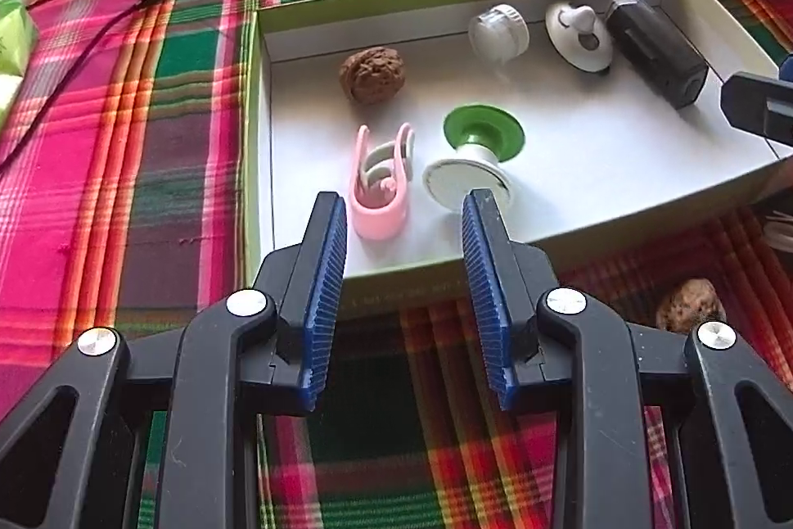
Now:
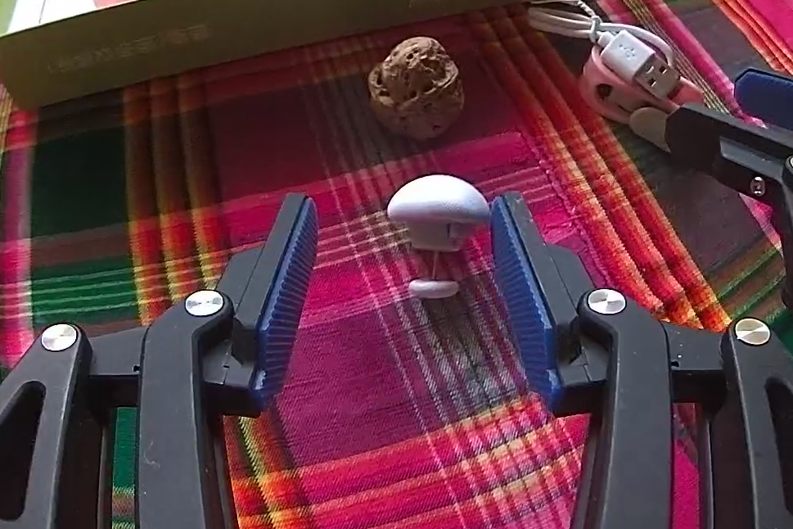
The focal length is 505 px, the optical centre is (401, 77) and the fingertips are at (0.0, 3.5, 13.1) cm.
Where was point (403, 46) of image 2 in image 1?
[691, 295]
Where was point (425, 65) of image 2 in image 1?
[709, 316]
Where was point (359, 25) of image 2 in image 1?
[628, 246]
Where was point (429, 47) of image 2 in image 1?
[711, 299]
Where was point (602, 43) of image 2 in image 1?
out of view
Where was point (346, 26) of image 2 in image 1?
[619, 249]
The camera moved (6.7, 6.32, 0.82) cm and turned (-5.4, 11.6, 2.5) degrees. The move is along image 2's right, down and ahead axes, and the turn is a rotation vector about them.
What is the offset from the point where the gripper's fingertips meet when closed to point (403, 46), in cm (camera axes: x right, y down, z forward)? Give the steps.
Same point in image 1: (691, 295)
Lens distortion: too large to triangulate
Depth by eye ≈ 14.8 cm
Right of the camera = (x − centre x) × depth / focal length = (403 − 401) × 14.8 / 505 = 0.1 cm
Down from the camera = (y − centre y) × depth / focal length = (46 − 77) × 14.8 / 505 = -0.9 cm
Offset = (right, down, depth) − fingertips = (0.1, -0.9, 14.8) − (0.0, 3.5, 13.1) = (0.1, -4.4, 1.7) cm
Would closing now pinch that exact spot? no
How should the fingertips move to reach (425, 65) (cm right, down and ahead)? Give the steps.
Same point in image 1: (709, 316)
Lens distortion: too large to triangulate
Depth by eye ≈ 14.4 cm
Right of the camera = (x − centre x) × depth / focal length = (425 − 401) × 14.4 / 505 = 0.7 cm
Down from the camera = (y − centre y) × depth / focal length = (65 − 77) × 14.4 / 505 = -0.3 cm
Offset = (right, down, depth) − fingertips = (0.7, -0.3, 14.4) − (0.0, 3.5, 13.1) = (0.7, -3.8, 1.3) cm
Would closing now pinch that exact spot? no
